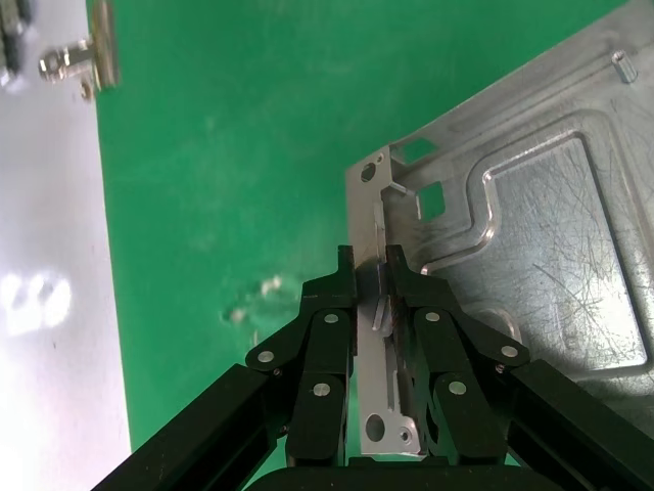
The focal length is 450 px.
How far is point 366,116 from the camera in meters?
0.238

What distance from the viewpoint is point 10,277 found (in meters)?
0.491

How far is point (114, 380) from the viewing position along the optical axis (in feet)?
1.349

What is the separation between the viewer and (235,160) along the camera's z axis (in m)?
0.264

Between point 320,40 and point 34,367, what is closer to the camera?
point 320,40

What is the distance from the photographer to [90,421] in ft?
1.356

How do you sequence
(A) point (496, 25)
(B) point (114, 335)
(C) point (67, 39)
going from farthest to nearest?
(C) point (67, 39)
(B) point (114, 335)
(A) point (496, 25)

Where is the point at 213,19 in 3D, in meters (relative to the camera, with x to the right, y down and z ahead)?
(-0.074, -0.148, 0.294)

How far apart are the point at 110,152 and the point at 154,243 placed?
0.078m

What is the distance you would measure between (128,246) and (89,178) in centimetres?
23.8

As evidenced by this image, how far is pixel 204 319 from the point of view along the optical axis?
25.2 cm

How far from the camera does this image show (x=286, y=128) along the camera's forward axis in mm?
255

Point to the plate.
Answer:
[561, 267]

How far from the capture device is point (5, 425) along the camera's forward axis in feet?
1.489

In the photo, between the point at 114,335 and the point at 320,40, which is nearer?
the point at 320,40

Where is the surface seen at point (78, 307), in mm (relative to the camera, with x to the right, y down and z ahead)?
(-246, 62, 446)

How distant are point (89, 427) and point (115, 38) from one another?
0.336m

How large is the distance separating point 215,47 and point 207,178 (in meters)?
0.089
